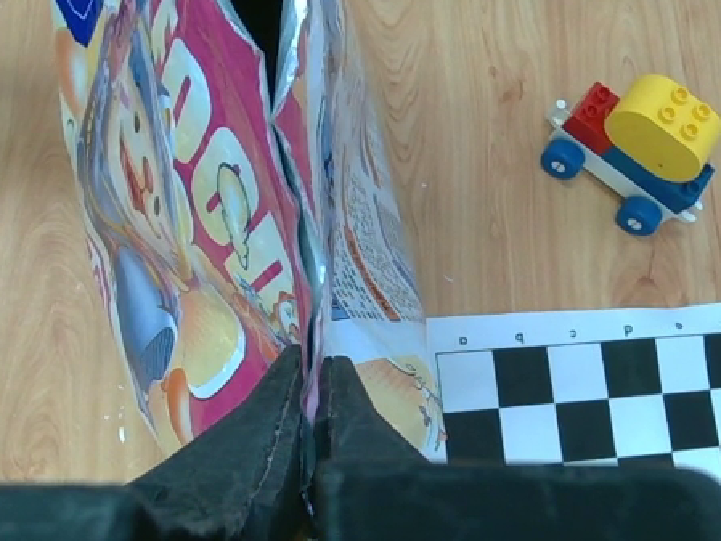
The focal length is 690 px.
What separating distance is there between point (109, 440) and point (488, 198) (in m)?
0.282

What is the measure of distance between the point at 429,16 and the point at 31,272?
12.46 inches

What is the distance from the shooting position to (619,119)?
416 millimetres

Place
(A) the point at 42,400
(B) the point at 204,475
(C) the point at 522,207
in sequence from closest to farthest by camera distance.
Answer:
(B) the point at 204,475 → (A) the point at 42,400 → (C) the point at 522,207

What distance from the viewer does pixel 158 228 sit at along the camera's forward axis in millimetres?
194

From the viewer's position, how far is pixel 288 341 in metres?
0.144

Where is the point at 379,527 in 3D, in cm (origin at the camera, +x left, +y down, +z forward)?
(-0.1, 1.2, 3.2)

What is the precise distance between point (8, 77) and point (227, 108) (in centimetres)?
35.9

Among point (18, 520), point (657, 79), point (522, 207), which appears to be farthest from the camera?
point (522, 207)

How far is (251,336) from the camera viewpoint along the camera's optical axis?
0.171 m

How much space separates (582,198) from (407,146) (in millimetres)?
126

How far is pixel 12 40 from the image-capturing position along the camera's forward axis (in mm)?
433

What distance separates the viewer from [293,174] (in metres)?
0.126

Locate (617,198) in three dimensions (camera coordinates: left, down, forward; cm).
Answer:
(-17.8, -5.0, 48.3)

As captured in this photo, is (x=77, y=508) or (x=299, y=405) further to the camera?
(x=299, y=405)

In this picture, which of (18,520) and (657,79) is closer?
(18,520)

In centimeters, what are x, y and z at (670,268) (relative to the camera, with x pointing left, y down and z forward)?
(-21.2, -0.1, 47.6)

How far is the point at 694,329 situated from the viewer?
466 millimetres

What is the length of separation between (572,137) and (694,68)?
145mm

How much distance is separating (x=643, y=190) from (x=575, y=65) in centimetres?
11.1

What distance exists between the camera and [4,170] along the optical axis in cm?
41.2

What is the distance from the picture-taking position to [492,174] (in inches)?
18.52

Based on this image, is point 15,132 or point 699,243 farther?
point 699,243
